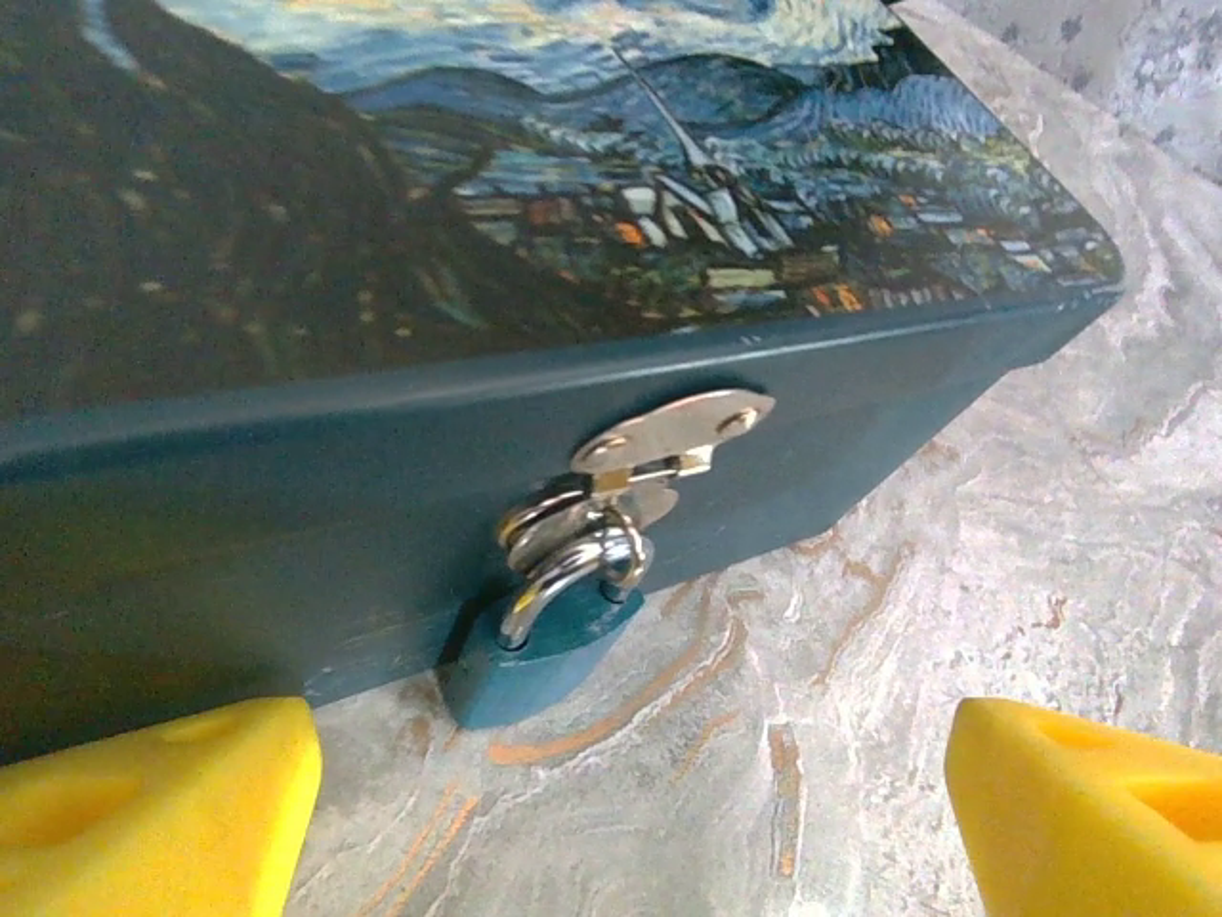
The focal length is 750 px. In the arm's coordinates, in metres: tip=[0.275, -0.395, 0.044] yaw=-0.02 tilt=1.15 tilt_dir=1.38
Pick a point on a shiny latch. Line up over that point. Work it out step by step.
Shiny latch: pixel (673, 436)
Going straight down, the gripper lands at: (570, 794)
Error right in the image ≈ -0.009 m, after correcting for the viewing angle (in raw pixels, the point is right of the landing spot)
Error up in the image ≈ 0.018 m
Image right, in the arm's axes = (cos(yaw), sin(yaw)) = (cos(-0.02), sin(-0.02)) = (1.000, -0.020)
Image up, in the arm's axes = (-sin(yaw), cos(yaw)) = (0.020, 1.000)
Move = error right × image right + error up × image up = -0.009 × (1.000, -0.020) + 0.018 × (0.020, 1.000) = (-0.009, 0.018) m
Goal = tip + move = (0.275, -0.395) + (-0.009, 0.018) = (0.266, -0.377) m
Distance to move = √((-0.009)² + 0.018²) = 0.02012 m
Lined up to begin with (within 0.02 m)? 0.02012 ≥ 0.02, so no
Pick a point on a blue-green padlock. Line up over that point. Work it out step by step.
Blue-green padlock: pixel (545, 654)
Going straight down, the gripper lands at: (570, 794)
Error right in the image ≈ -0.012 m
Error up in the image ≈ 0.010 m
Image right, in the arm's axes = (cos(yaw), sin(yaw)) = (cos(-0.02), sin(-0.02)) = (1.000, -0.020)
Image up, in the arm's axes = (-sin(yaw), cos(yaw)) = (0.020, 1.000)
Move = error right × image right + error up × image up = -0.012 × (1.000, -0.020) + 0.010 × (0.020, 1.000) = (-0.012, 0.010) m
Goal = tip + move = (0.275, -0.395) + (-0.012, 0.010) = (0.263, -0.385) m
Distance to move = √((-0.012)² + 0.010²) = 0.016 m
Lined up to begin with (within 0.02 m)? 0.016 < 0.02, so yes
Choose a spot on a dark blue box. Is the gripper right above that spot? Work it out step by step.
Dark blue box: pixel (230, 526)
Going straight down, the gripper lands at: (570, 794)
Error right in the image ≈ -0.045 m
Error up in the image ≈ 0.000 m
Image right, in the arm's axes = (cos(yaw), sin(yaw)) = (cos(-0.02), sin(-0.02)) = (1.000, -0.020)
Image up, in the arm's axes = (-sin(yaw), cos(yaw)) = (0.020, 1.000)
Move = error right × image right + error up × image up = -0.045 × (1.000, -0.020) + 0.000 × (0.020, 1.000) = (-0.045, 0.001) m
Goal = tip + move = (0.275, -0.395) + (-0.045, 0.001) = (0.230, -0.394) m
Distance to move = √((-0.045)² + 0.001²) = 0.045 m
Lined up (within 0.02 m)? 0.045 ≥ 0.02, so no
